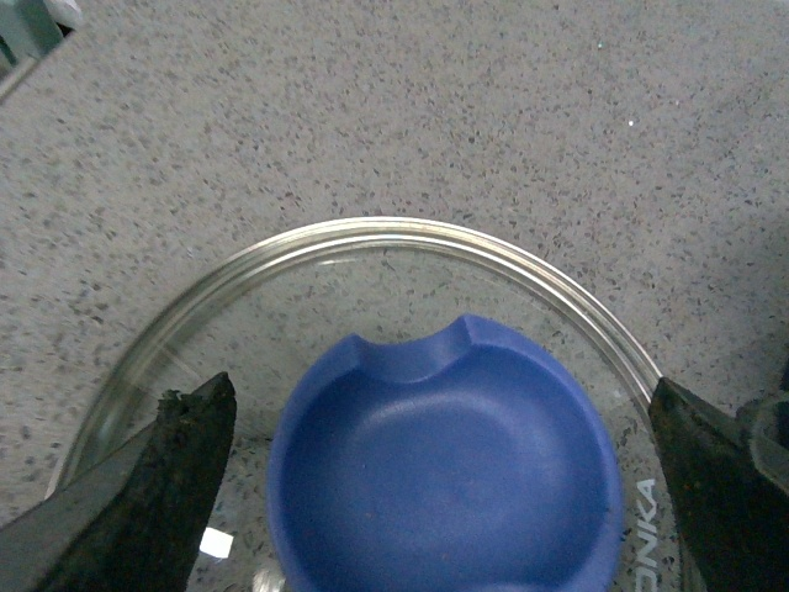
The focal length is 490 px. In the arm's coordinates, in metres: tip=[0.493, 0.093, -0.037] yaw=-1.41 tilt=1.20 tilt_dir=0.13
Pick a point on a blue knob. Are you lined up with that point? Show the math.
Blue knob: at (444, 474)
Where the gripper would land, going straight down: (443, 392)
Error right in the image ≈ -0.002 m
Error up in the image ≈ -0.018 m
Image right, in the arm's axes = (cos(yaw), sin(yaw)) = (cos(-1.41), sin(-1.41)) = (0.160, -0.987)
Image up, in the arm's axes = (-sin(yaw), cos(yaw)) = (0.987, 0.160)
Move = error right * image right + error up * image up = -0.002 * (0.160, -0.987) + (-0.018) * (0.987, 0.160) = (-0.018, -0.001) m
Target = tip + move = (0.493, 0.093) + (-0.018, -0.001) = (0.475, 0.092) m
Distance to move = sqrt((-0.018)^2 + (-0.001)^2) = 0.018 m
Lined up (within 0.02 m)? 0.018 < 0.02, so yes
